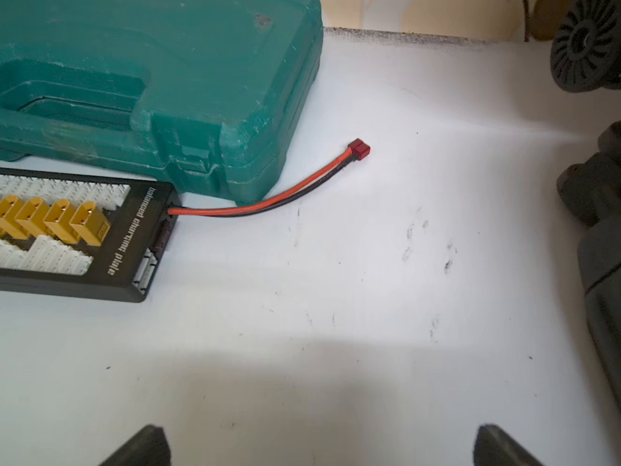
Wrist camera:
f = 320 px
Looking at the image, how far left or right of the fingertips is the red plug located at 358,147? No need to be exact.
right: 0.03 m
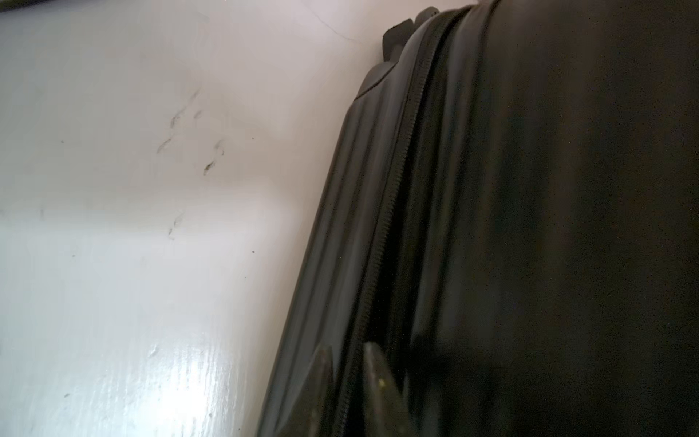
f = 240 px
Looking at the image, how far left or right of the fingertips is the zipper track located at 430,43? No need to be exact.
right: 0.04 m
